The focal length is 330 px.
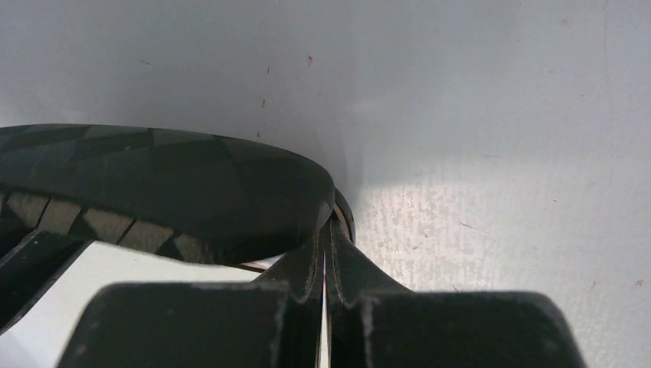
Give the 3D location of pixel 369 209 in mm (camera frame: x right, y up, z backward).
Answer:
(20, -12, -158)

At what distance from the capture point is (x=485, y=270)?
0.160m

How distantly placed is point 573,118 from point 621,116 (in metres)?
0.015

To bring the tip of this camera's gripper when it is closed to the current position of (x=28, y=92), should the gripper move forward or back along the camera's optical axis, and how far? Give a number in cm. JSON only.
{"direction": "forward", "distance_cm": 2.3}

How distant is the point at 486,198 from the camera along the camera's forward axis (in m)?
0.141

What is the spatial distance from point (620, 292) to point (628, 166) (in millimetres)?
65

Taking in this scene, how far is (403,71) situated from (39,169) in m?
0.132

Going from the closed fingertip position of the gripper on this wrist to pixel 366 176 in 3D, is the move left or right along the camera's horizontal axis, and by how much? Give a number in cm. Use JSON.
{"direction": "right", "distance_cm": 1.9}

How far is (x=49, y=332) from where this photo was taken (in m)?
0.316

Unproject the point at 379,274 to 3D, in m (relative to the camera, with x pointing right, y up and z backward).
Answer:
(0.013, -0.023, -0.083)

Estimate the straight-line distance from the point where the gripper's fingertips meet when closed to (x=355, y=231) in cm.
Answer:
2.4

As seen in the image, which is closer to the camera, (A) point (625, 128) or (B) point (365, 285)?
(B) point (365, 285)

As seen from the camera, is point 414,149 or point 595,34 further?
point 414,149

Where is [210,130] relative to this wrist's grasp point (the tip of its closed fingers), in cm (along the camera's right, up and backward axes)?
(-5.4, 4.2, -0.8)

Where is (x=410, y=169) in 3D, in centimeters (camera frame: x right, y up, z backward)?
(3.5, 0.6, -14.3)

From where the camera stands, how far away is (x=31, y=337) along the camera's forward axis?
0.332 meters

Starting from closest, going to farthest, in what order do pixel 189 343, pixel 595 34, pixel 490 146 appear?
pixel 189 343, pixel 595 34, pixel 490 146

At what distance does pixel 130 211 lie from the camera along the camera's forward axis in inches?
3.88

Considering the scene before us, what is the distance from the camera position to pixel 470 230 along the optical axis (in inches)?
5.95

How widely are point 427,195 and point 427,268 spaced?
0.144 feet

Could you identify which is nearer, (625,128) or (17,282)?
(625,128)

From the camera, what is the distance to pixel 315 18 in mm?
122

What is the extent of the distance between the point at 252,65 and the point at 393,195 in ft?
0.272

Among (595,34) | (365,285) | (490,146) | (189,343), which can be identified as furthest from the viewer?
(490,146)

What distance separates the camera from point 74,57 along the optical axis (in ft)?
0.509

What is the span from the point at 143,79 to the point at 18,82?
0.078 metres

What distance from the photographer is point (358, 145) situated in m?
0.143
